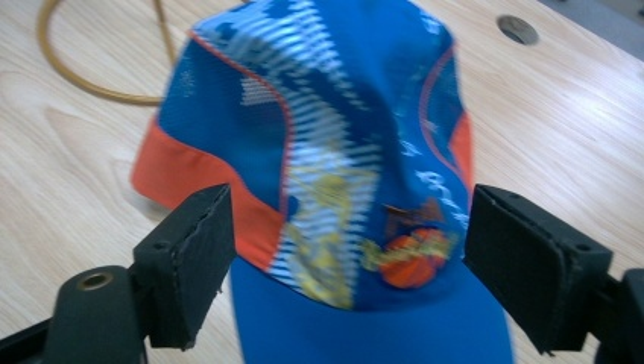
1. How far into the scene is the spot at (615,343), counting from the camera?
About 59 mm
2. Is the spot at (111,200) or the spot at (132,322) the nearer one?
The spot at (132,322)
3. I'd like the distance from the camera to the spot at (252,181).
About 157 mm
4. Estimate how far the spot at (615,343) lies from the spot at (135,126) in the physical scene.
About 233 mm
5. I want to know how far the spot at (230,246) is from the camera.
About 91 mm
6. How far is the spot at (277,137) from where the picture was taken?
About 144 mm
